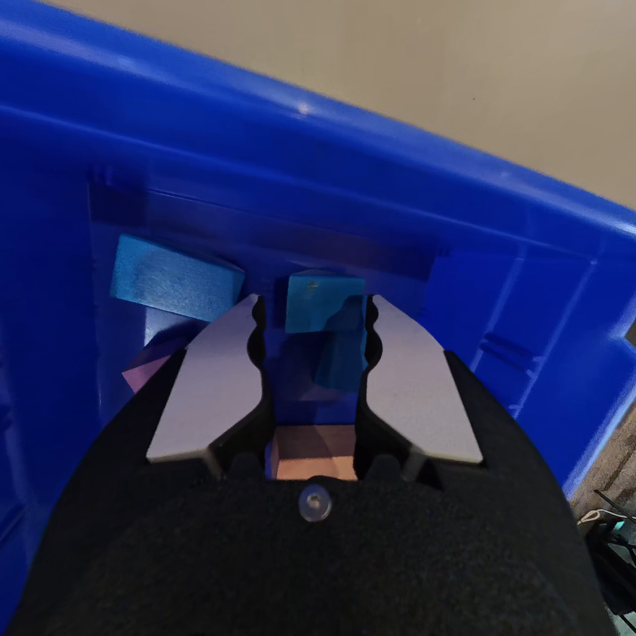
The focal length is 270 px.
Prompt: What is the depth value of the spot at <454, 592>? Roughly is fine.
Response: 4 cm

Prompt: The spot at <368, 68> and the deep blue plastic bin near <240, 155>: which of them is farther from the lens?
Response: the spot at <368, 68>

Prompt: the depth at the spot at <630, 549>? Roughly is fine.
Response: 191 cm

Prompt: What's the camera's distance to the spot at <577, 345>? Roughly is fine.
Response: 10 cm

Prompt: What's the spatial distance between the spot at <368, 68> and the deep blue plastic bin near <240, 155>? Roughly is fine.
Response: 12 cm

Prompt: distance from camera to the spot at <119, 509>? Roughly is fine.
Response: 5 cm

